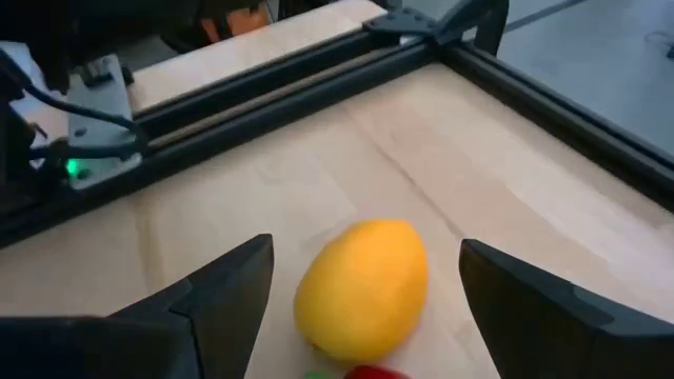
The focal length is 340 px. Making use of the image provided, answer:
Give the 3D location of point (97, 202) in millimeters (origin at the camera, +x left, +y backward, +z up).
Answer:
(184, -257, -8)

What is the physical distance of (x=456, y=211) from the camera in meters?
0.226

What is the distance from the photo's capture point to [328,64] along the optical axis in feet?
1.116

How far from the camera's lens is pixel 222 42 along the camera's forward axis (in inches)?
16.42

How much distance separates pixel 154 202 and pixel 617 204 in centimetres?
32.1

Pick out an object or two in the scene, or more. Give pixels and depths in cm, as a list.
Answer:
- yellow lemon-like fruit [363,290]: 14.4 cm

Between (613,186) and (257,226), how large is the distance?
0.239m

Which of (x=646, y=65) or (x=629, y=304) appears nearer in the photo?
(x=629, y=304)

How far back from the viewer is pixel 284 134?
0.293 metres

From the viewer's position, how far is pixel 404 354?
6.85 inches

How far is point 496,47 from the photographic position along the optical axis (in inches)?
14.71

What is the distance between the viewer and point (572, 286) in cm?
7.4

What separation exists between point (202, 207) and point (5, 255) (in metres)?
0.141

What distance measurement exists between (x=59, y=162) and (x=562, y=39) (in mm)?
2281

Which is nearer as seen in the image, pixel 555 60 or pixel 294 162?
pixel 294 162

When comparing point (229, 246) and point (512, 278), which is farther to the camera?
point (229, 246)

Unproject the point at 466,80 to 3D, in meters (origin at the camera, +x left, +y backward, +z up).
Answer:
(-0.118, -0.315, 0.104)

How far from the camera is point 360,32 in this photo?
353 mm
